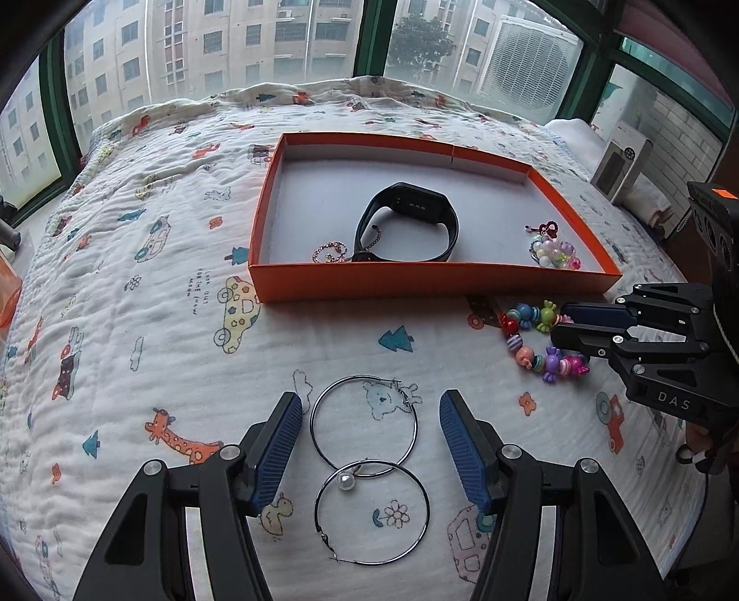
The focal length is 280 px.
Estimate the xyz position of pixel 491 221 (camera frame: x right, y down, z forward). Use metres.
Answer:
(0.111, -0.092, 0.233)

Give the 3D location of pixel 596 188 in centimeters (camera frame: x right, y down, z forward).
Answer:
(47.2, -27.7, 40.3)

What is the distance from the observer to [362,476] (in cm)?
11.1

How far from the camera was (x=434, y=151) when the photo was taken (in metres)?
0.267

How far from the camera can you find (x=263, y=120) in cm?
30.3

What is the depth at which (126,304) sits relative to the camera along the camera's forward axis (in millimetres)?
138

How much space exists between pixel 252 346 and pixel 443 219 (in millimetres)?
162

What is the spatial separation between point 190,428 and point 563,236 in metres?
0.358

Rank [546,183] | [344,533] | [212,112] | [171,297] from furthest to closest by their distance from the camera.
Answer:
[212,112], [546,183], [171,297], [344,533]

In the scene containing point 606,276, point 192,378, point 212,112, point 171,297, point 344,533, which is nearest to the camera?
point 344,533

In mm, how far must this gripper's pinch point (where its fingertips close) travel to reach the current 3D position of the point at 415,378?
26

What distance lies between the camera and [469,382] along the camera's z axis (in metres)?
0.143

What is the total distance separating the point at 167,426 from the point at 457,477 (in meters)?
0.143

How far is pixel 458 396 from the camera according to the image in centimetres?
11.2

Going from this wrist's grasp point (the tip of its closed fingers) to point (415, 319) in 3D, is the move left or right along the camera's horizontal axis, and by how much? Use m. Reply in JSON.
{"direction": "right", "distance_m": 0.026}

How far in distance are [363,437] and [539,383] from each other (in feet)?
0.361

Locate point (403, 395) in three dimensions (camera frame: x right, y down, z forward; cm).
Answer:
(1.6, 3.6, 13.5)

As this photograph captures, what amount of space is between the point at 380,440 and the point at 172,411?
10.4 cm

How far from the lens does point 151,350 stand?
0.415ft

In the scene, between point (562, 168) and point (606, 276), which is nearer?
point (606, 276)

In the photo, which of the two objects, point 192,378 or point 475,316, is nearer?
point 192,378

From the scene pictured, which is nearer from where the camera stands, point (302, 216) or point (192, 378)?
point (192, 378)

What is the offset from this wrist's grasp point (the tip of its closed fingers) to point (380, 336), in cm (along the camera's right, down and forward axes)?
(0.6, -2.7, 2.2)

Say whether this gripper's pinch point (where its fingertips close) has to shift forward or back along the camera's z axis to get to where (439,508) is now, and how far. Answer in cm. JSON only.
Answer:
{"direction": "back", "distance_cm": 2.5}

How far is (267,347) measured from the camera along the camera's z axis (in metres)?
0.140

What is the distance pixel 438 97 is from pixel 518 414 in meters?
0.588

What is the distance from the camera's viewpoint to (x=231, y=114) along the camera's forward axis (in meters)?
0.311
